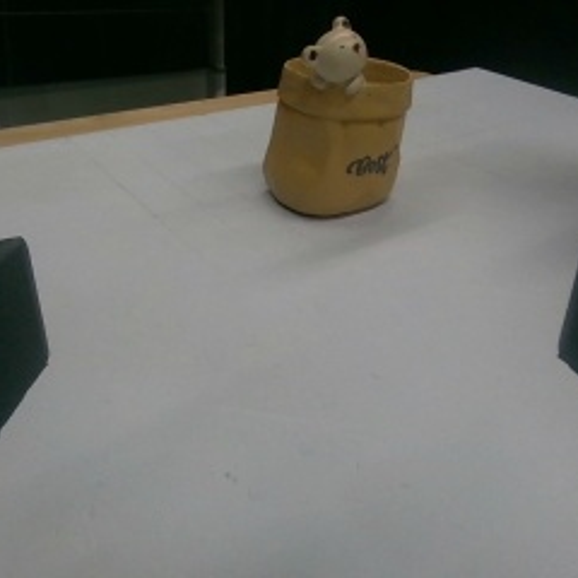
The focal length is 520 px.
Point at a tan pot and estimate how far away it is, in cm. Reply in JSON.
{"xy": [331, 162], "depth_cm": 29.3}
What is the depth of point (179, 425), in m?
0.18
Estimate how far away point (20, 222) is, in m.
0.29
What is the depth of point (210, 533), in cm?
15.2
